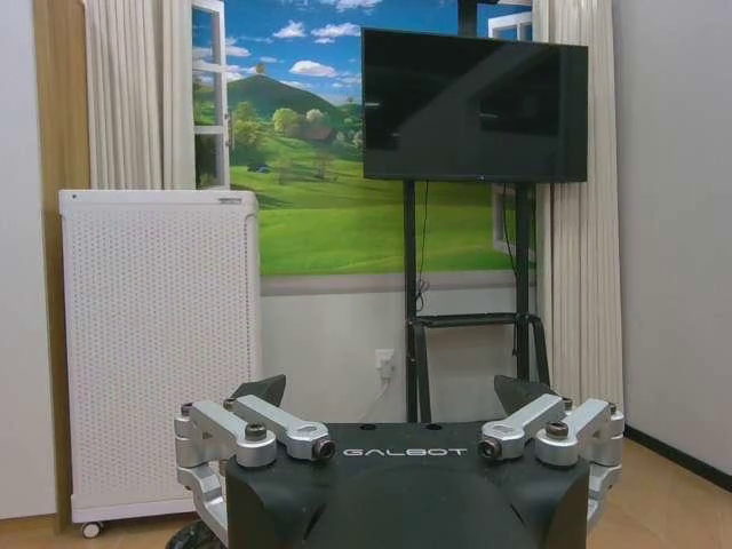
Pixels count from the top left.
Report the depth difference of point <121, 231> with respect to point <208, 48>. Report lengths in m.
-0.53 m

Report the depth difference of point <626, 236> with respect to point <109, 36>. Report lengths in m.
0.38 m

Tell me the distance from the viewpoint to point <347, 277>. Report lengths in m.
2.00 m

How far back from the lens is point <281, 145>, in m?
1.93 m

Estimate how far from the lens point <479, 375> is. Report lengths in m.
2.12 m

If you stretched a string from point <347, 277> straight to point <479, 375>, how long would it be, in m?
0.78 m

